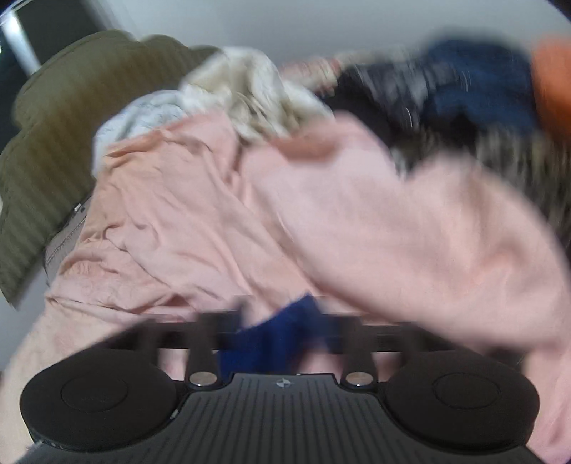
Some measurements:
Operator: Taking depth into account, what's the distance between the rumpled peach blanket at pixel [393, 232] and the point at [332, 303] (inches)?
Robot: From the rumpled peach blanket at pixel [393, 232] to the point at [332, 303] it is 2.6 in.
Operator: In this image, which is closer: the rumpled peach blanket at pixel [393, 232] or the point at [102, 186]?
Robot: Measured from the camera, the closer of the rumpled peach blanket at pixel [393, 232] and the point at [102, 186] is the rumpled peach blanket at pixel [393, 232].
Operator: From this vantage point, how far off is the point at [506, 203] (inches)?
Robot: The distance from the camera to the point at [506, 203] is 5.5 in.
Operator: What's the z-distance of the point at [289, 254] from the camera (inches)?
Robot: The point at [289, 254] lies at roughly 8.8 in from the camera.
Operator: The point at [422, 199] is how far from the camera (inches)?
Robot: In camera coordinates, the point at [422, 199] has a depth of 7.0 in.
Operator: If I'm looking through this camera, how far away is the point at [435, 231] (inches)?
Robot: The point at [435, 231] sits 6.4 in from the camera.
Operator: please estimate depth for the point at [500, 202]
In inches, please.
Robot: The distance between the lens and the point at [500, 202] is 5.7 in.
